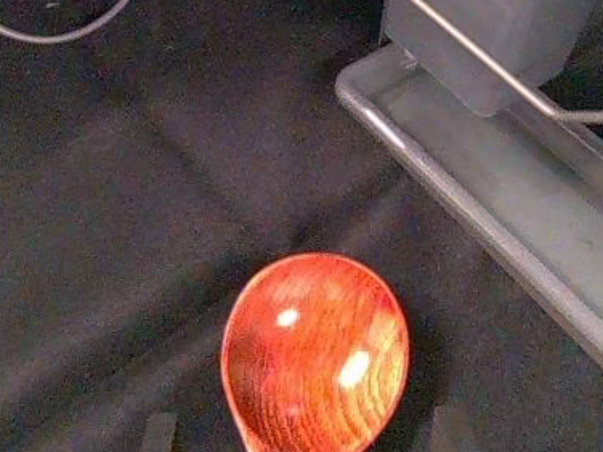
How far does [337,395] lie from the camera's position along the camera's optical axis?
8.25 inches

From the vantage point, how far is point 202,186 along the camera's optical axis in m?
0.266

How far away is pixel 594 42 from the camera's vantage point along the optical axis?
0.310 m

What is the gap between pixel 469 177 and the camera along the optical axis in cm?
25.9

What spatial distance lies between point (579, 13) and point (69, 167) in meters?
0.207

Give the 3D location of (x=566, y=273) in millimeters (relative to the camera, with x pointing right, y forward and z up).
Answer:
(98, 241, -17)

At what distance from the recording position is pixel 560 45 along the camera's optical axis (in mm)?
220

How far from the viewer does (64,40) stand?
304 mm

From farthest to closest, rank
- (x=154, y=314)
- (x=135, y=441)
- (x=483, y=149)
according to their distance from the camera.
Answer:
(x=483, y=149), (x=154, y=314), (x=135, y=441)

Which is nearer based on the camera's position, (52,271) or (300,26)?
(52,271)

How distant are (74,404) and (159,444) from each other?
0.296 feet

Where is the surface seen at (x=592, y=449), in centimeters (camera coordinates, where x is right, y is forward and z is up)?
(9.7, 21.9, -7.5)

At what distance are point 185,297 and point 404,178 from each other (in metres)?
0.103

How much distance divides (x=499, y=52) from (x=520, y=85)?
18 mm

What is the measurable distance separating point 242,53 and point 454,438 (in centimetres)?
20.8

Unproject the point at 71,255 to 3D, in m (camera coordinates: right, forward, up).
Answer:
(-0.093, 0.251, -0.012)

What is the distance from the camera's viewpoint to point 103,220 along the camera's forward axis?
0.259 meters

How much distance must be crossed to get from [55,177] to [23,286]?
5.1 centimetres

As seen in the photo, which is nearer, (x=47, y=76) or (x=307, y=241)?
(x=307, y=241)

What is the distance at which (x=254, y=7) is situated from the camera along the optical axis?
31.5 cm

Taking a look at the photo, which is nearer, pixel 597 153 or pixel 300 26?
pixel 597 153

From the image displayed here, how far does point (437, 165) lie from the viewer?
251 mm

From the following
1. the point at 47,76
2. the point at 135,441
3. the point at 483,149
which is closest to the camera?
the point at 135,441
